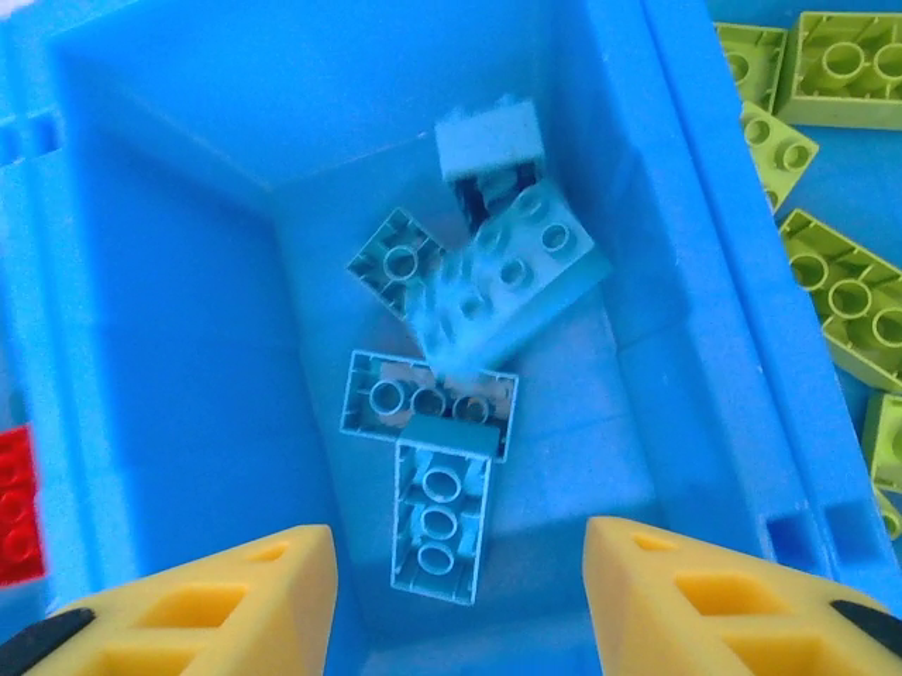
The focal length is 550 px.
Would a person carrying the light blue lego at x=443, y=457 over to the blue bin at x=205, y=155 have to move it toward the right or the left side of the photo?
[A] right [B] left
B
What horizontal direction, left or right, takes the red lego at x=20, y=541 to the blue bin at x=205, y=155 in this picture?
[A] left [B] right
B
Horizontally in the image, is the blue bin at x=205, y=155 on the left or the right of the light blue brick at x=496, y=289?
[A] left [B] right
A
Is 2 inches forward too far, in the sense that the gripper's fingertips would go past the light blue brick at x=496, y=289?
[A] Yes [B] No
B
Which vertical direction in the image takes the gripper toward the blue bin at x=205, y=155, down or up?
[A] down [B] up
B
